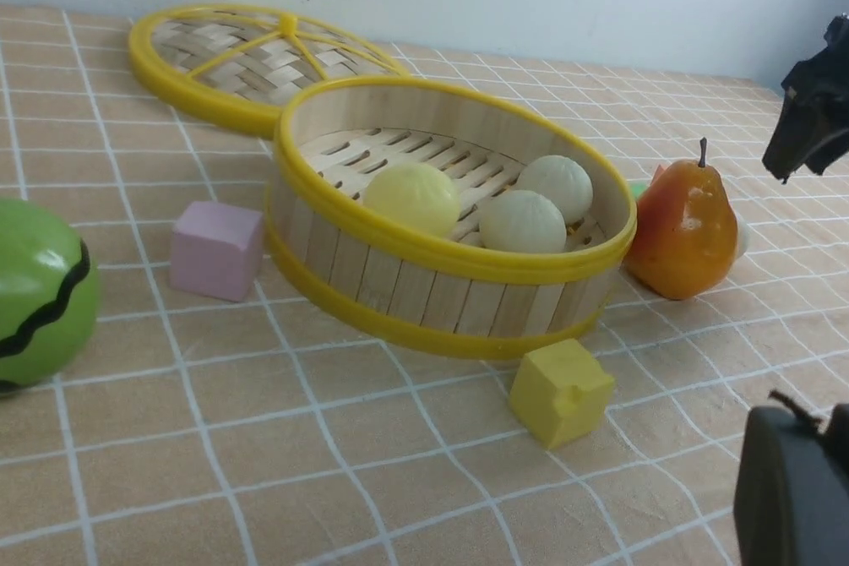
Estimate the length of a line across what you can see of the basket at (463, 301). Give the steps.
Real span ≈ 19.3 cm
Opposite edges: (277, 164), (614, 277)
Span in the image = √((614 - 277)² + (277 - 164)²) = 355 px
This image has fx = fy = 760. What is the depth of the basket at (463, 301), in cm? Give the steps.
Distance from the camera = focal length · real span / span in the image = 760 · 19.3 / 355 = 41.3 cm
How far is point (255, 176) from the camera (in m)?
0.490
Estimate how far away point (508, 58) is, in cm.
87.2
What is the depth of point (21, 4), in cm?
59.4
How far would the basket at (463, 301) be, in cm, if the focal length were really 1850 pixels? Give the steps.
Distance from the camera = focal length · real span / span in the image = 1850 · 19.3 / 355 = 100.6 cm
